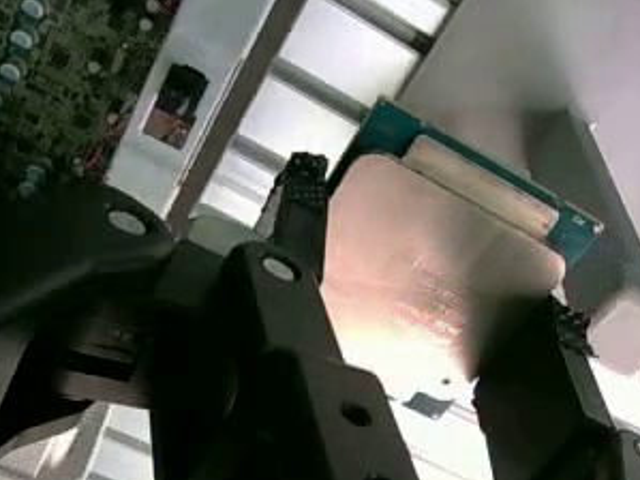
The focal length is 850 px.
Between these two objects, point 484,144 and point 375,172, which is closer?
point 375,172

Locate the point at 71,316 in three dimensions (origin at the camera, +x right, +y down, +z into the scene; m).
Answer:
(-0.029, 0.009, 0.101)

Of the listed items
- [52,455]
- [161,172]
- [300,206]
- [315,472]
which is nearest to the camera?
[315,472]

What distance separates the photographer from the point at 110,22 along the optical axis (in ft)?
1.128

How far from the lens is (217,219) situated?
12.7 centimetres

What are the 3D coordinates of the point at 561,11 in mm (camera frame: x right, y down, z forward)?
(97, -90, 345)

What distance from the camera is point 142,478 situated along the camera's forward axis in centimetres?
50.5

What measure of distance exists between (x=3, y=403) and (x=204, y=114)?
111 millimetres

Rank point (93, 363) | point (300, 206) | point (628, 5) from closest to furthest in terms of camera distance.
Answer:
point (93, 363), point (300, 206), point (628, 5)

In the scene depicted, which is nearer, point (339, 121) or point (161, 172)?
point (161, 172)

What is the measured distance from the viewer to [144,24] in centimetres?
33.2

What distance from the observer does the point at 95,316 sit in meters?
0.102

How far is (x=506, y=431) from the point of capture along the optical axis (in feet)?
0.459

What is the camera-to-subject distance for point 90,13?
343 millimetres

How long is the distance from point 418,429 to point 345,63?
0.691ft

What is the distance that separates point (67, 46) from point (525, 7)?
0.182 meters

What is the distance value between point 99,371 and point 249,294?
21mm

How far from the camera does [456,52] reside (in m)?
0.357

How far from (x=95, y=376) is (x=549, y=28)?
29.1 cm

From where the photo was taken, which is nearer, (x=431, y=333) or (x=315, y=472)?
(x=315, y=472)

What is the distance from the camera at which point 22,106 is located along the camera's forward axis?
36.3 centimetres

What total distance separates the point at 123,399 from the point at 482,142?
0.293 m

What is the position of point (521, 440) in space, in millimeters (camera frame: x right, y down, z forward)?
(33, 33, 135)
